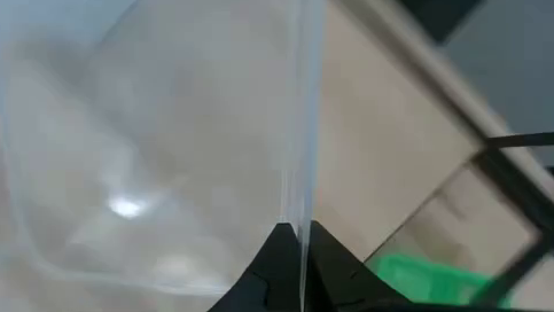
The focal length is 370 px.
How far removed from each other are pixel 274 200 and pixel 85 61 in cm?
21.6

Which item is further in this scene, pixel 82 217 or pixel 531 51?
pixel 531 51

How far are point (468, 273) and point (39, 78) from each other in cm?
42.6

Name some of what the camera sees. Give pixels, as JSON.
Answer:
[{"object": "clear basket", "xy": [301, 140]}]

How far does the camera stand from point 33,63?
0.340 m

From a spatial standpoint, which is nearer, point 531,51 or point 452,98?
point 452,98

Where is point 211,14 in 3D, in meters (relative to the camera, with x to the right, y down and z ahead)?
(-0.057, -0.121, 0.323)

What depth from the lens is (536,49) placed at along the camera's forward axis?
96.3 cm

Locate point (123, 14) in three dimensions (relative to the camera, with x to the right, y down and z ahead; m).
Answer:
(-0.137, -0.126, 0.328)

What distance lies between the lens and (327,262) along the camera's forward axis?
0.078 m

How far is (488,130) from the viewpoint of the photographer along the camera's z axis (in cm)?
35.7

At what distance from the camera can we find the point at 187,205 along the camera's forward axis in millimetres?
339

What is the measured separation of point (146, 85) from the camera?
332 millimetres

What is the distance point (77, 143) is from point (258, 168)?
175 mm

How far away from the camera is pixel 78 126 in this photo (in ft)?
1.120

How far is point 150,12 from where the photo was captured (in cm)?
32.6

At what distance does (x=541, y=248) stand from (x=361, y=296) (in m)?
0.396
